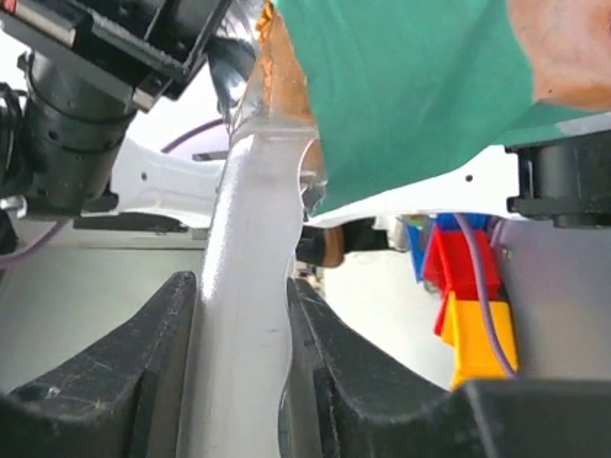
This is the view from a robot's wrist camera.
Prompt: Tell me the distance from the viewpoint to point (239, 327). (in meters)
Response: approximately 0.12 meters

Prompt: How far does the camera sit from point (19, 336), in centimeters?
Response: approximately 302 centimeters

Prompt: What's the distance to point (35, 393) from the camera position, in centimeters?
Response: approximately 7 centimeters

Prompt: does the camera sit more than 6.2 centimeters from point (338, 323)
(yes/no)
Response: yes

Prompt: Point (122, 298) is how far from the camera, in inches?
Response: approximately 128 inches

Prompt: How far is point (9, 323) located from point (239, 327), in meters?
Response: approximately 3.40 meters

